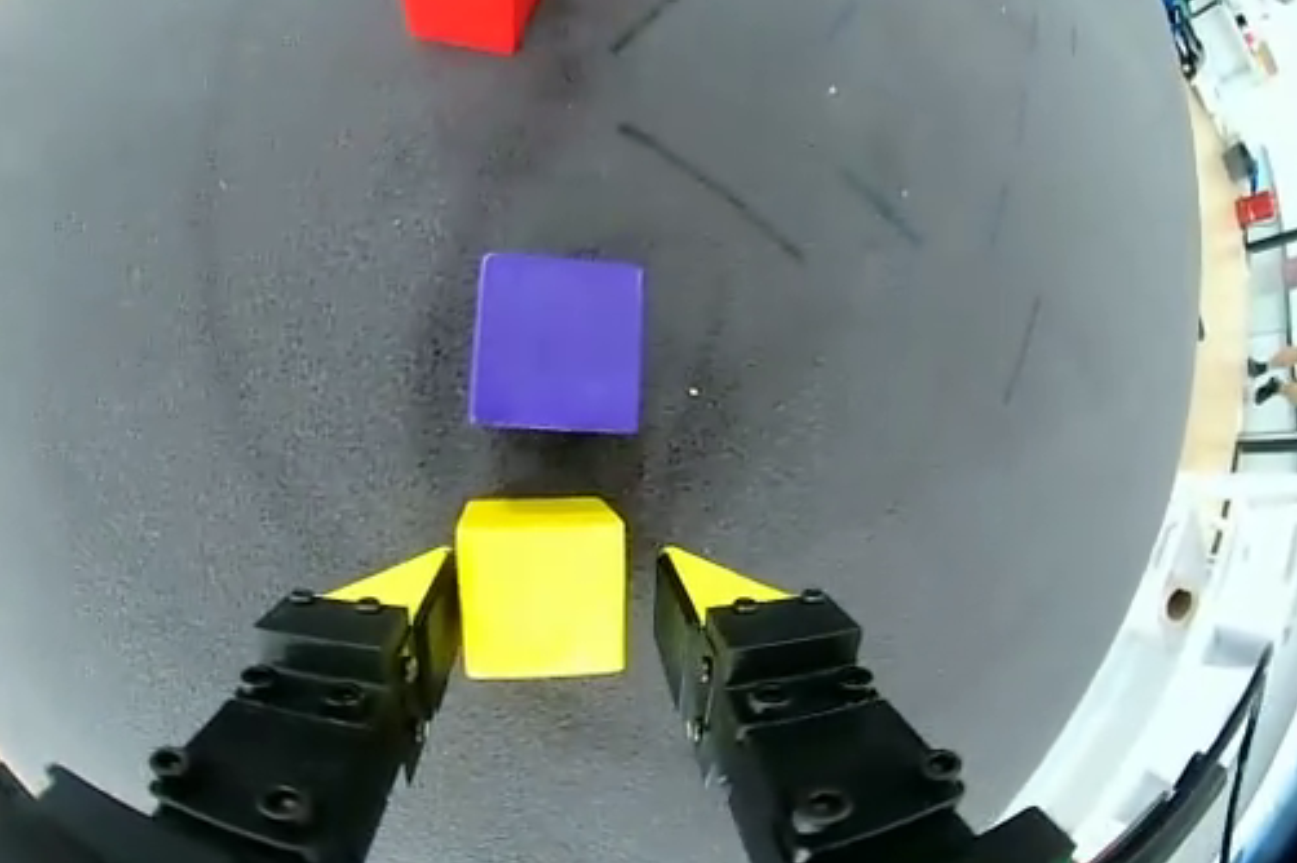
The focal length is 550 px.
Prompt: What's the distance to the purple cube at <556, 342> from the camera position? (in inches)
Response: 3.7 in, roughly.

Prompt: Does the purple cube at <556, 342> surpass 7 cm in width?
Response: no

